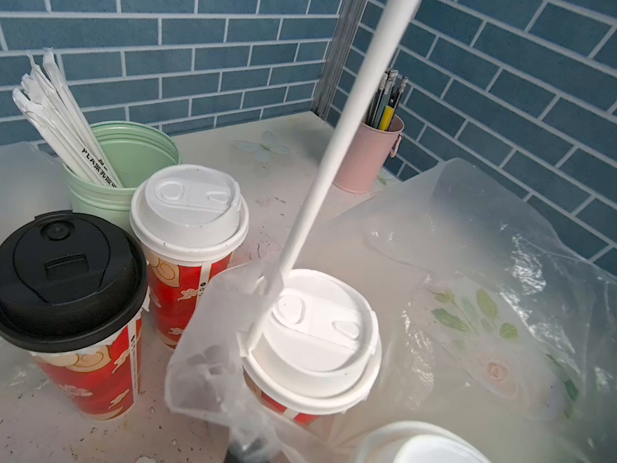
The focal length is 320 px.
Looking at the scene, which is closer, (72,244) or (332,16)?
(72,244)

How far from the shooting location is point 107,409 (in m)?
0.236

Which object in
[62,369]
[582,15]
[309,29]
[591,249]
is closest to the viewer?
[62,369]

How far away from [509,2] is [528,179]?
0.258 meters

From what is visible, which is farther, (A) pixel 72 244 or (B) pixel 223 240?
(B) pixel 223 240

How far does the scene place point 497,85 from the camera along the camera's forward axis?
63.7 centimetres

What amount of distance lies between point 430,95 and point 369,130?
206 millimetres

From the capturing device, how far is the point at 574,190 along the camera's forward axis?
60.7cm

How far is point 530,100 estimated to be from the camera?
2.017 feet

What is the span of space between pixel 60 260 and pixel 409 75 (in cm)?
71.3

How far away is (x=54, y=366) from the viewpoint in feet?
0.538

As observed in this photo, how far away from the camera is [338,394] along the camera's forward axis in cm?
16.3

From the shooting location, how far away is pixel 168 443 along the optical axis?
0.265 metres

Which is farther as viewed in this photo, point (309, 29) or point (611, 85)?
point (309, 29)

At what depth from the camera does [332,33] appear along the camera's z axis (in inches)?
32.54

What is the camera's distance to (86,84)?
466 mm

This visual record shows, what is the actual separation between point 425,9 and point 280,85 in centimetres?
30.5

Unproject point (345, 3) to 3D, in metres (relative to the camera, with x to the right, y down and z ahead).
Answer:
(0.065, -0.444, 0.754)

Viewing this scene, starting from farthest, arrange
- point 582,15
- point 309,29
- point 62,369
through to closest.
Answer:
point 309,29, point 582,15, point 62,369

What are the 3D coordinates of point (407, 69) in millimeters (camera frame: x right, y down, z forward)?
(181, -293, 717)

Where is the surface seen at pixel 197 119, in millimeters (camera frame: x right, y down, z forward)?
(-235, -215, 664)

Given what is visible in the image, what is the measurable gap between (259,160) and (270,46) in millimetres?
252

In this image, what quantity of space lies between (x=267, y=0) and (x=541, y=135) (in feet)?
1.669
